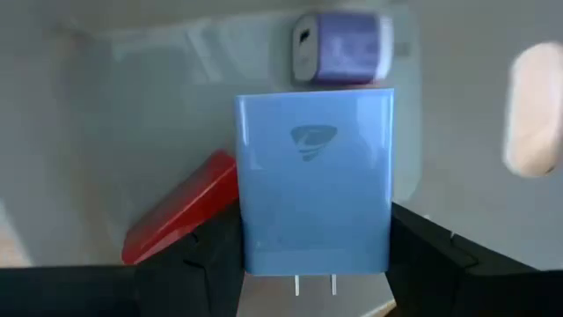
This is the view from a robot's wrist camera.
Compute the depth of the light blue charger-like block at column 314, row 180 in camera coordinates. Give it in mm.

About 82 millimeters.

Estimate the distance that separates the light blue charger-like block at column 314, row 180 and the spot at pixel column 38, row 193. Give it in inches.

About 4.4 inches.

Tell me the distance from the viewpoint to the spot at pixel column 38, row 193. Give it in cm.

About 11.4 centimeters.

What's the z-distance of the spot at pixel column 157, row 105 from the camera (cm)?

About 12.3 centimeters.

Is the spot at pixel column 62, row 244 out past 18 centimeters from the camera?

No.

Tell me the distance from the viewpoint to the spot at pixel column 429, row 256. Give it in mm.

About 69 millimeters.

